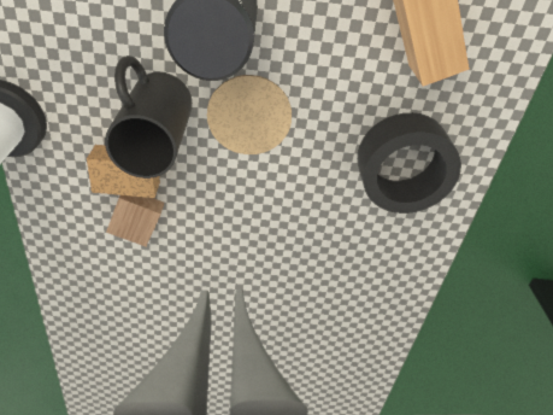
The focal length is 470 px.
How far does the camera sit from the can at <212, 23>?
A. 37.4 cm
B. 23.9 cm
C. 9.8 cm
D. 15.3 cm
A.
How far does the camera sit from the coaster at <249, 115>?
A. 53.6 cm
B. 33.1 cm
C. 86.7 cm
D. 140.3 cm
A.
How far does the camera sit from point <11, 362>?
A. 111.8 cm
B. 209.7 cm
B.
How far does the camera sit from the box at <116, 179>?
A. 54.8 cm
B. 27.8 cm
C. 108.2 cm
A.
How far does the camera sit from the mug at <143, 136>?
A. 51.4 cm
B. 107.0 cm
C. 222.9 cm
A.
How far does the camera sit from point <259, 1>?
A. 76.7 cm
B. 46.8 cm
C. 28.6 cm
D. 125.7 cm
B.
